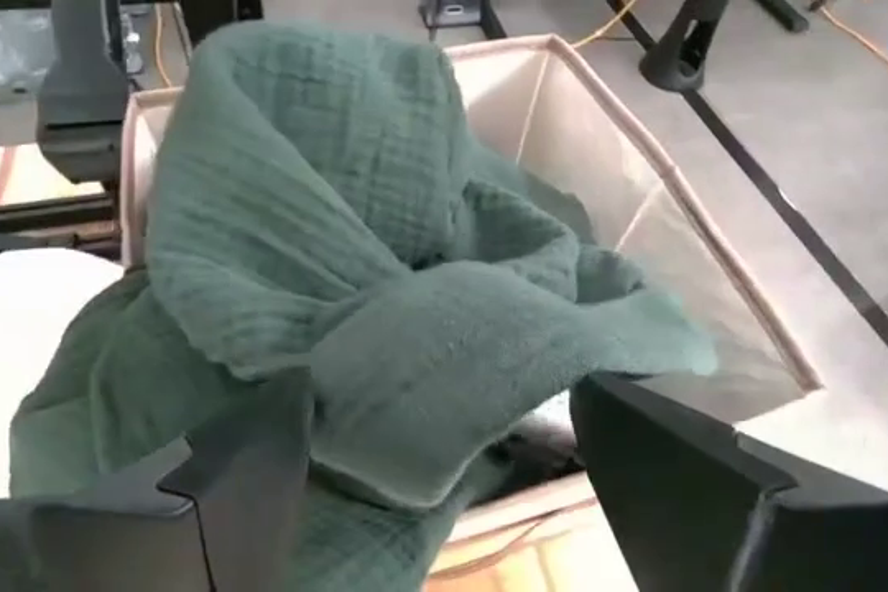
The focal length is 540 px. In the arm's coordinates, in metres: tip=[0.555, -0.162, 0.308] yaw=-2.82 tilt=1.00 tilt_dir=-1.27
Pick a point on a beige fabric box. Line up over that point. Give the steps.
Beige fabric box: at (637, 181)
Going straight down, the gripper lands: below the picture
Error right in the picture ≈ 0.130 m
Error up in the picture ≈ 0.192 m
Picture right, in the arm's axes = (cos(yaw), sin(yaw)) = (cos(-2.82), sin(-2.82)) = (-0.949, -0.316)
Picture up, in the arm's axes = (-sin(yaw), cos(yaw)) = (0.316, -0.949)
Move = error right · picture right + error up · picture up = 0.130 · (-0.949, -0.316) + 0.192 · (0.316, -0.949) = (-0.063, -0.223) m
Goal = tip + move = (0.555, -0.162) + (-0.063, -0.223) = (0.492, -0.385) m
Distance to move = √((-0.063)² + (-0.223)²) = 0.232 m
Lined up already (within 0.02 m)? 0.232 ≥ 0.02, so no
